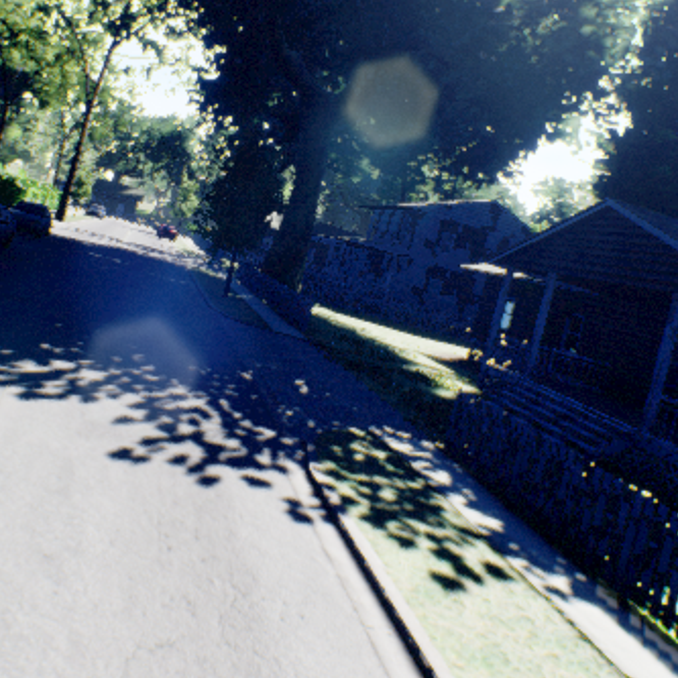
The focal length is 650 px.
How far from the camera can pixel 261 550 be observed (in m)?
7.16

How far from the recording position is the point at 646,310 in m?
24.1

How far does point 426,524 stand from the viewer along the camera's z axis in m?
9.10

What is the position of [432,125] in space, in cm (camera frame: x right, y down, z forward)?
(463, -1078, 3161)

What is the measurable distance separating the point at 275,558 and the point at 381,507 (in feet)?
7.80

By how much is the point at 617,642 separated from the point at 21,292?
15.0 meters

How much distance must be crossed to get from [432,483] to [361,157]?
33.8 metres

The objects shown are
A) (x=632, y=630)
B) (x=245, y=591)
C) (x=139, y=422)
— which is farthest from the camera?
(x=139, y=422)

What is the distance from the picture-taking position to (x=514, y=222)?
48.9 m

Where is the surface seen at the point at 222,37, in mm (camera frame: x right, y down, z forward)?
(-6316, -16410, 32711)

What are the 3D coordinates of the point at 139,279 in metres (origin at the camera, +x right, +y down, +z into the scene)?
(-8.45, -2.59, 26.79)

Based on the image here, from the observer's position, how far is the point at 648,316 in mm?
24011

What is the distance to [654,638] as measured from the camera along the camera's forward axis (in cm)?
798

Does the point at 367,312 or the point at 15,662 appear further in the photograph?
the point at 367,312

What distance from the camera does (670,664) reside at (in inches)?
295

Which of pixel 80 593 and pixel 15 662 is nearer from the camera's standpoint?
pixel 15 662

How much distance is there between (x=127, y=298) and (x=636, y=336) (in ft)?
58.1

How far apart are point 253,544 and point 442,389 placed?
15.0 meters

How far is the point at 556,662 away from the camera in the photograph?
6724 millimetres

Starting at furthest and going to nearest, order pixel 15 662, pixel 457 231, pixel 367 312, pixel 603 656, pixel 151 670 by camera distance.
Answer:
1. pixel 457 231
2. pixel 367 312
3. pixel 603 656
4. pixel 151 670
5. pixel 15 662

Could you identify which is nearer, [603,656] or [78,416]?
[603,656]

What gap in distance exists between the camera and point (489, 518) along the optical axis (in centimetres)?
1018

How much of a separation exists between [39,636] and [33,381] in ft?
19.4
